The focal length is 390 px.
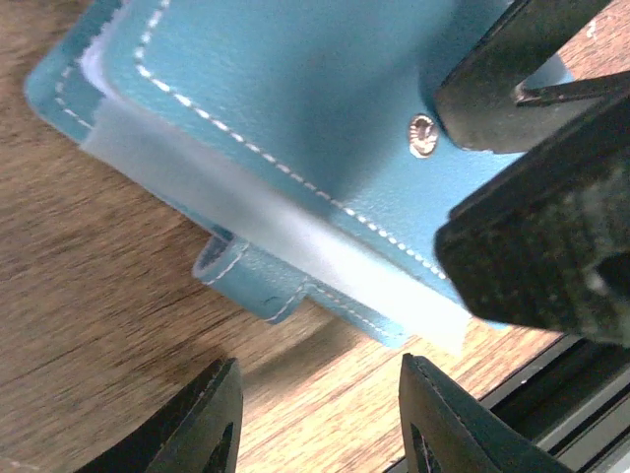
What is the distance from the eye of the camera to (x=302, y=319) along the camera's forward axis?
0.333ft

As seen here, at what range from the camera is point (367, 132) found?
6.9 cm

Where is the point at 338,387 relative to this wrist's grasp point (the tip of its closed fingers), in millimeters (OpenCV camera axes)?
(5, 9, 18)

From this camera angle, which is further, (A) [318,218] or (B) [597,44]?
(B) [597,44]

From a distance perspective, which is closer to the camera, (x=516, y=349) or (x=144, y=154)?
(x=144, y=154)

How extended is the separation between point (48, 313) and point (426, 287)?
0.257 ft

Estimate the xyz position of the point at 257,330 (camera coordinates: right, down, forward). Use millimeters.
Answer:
(-16, 23, 97)

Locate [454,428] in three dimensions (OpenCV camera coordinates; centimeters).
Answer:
(2.2, 3.1, 6.2)

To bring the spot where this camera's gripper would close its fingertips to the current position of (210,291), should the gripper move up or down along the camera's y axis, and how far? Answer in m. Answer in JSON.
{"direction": "up", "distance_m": 0.023}

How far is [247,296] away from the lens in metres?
0.083

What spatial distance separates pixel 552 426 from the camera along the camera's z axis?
16.5 cm

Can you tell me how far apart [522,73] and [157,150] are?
0.065 meters

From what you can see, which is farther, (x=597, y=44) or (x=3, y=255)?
(x=597, y=44)

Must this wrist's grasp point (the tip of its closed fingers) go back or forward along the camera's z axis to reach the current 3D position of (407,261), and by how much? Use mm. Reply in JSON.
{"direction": "back", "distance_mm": 18}

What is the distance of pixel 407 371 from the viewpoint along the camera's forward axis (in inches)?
3.63

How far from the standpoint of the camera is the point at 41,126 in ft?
0.226

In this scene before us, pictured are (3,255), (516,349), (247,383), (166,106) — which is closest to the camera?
(166,106)

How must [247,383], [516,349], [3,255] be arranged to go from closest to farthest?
[3,255] → [247,383] → [516,349]

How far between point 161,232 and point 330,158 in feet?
0.134

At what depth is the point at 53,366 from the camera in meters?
0.080

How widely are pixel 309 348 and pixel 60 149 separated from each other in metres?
0.073

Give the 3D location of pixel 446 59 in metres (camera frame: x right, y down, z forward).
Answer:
(0.025, -0.036, 0.076)

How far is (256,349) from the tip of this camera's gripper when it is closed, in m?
0.018

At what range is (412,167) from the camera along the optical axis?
7.6 centimetres

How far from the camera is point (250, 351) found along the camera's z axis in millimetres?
98

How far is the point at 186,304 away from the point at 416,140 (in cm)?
6.2

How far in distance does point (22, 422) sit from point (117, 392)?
0.061 feet
